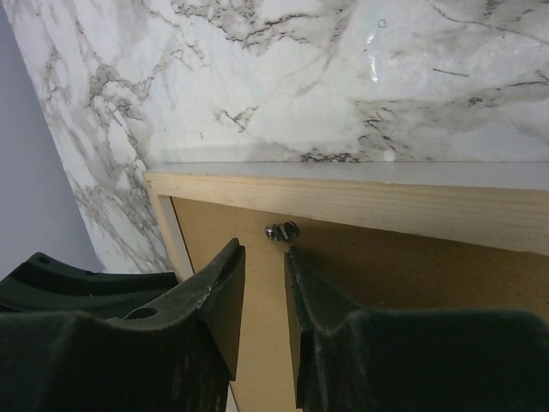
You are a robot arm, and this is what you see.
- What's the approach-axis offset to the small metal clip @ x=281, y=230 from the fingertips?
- 0.007 m
